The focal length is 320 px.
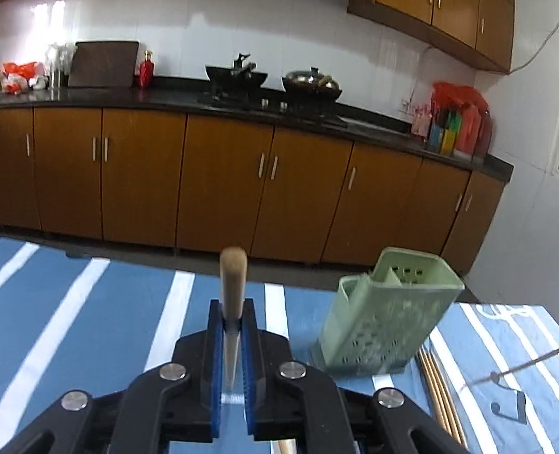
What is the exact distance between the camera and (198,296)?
40.9 centimetres

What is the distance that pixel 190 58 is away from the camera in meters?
1.607

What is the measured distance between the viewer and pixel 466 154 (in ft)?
5.761

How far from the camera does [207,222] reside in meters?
1.487

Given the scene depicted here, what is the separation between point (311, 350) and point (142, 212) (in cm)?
126.2

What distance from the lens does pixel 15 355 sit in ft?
0.753

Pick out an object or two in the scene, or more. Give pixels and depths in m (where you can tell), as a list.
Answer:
- blue striped tablecloth (26,340): 0.253 m
- green perforated utensil holder (383,314): 0.293 m
- wooden chopstick (233,288)

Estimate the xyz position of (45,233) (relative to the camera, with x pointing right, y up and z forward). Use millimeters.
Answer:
(-1264, -30, 1390)

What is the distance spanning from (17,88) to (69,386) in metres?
1.953

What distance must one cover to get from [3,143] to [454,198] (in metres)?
2.456

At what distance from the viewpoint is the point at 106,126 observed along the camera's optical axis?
3.892ft

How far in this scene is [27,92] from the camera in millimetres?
1261

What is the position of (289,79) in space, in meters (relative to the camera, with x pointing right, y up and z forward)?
(0.068, 0.745, 1.495)

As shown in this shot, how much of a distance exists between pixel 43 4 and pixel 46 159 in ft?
3.894

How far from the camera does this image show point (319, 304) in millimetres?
457

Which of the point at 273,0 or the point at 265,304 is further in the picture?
the point at 273,0

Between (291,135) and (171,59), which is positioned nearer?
(291,135)

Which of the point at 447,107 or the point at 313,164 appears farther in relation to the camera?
the point at 447,107
